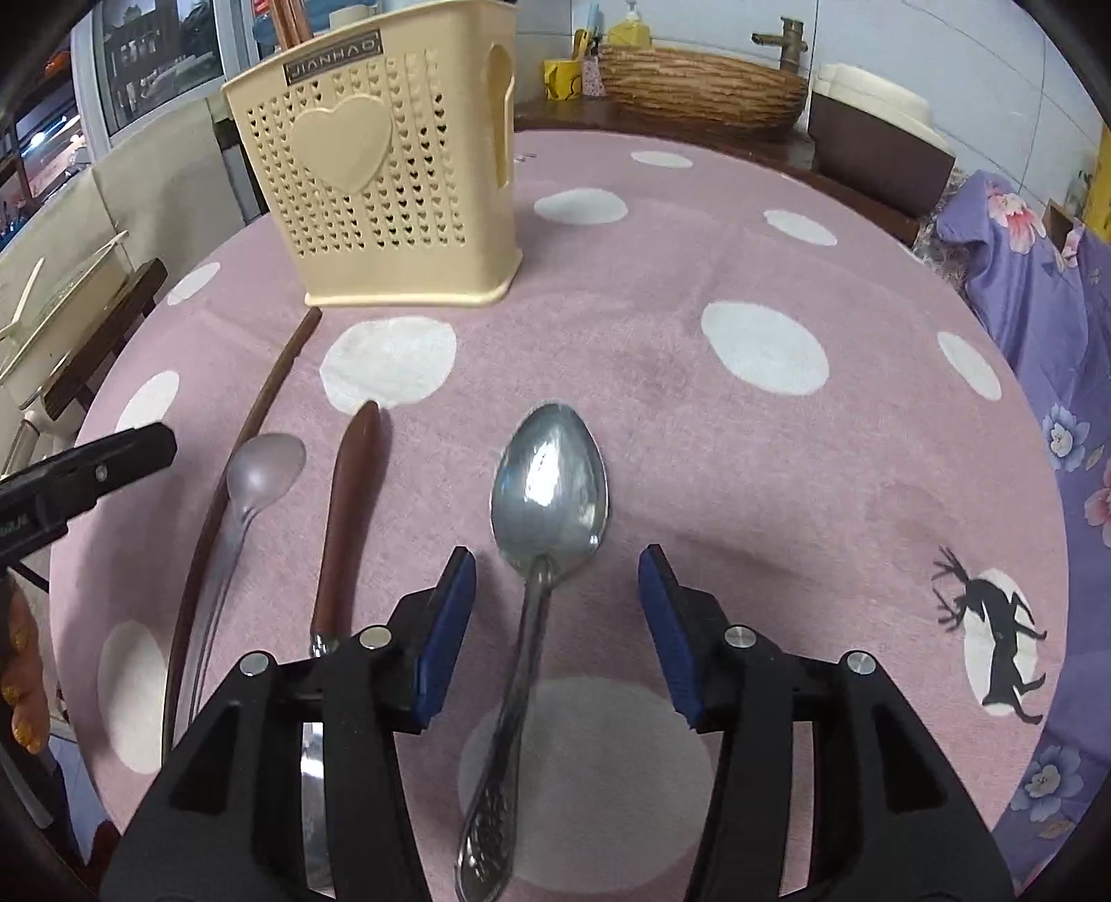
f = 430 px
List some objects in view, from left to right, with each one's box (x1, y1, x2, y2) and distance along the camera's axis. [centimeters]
1. metal spoon: [174, 434, 306, 744]; 14.8 cm
2. knife with brown handle: [301, 402, 385, 892]; 14.2 cm
3. metal spoon: [455, 404, 609, 902]; 12.1 cm

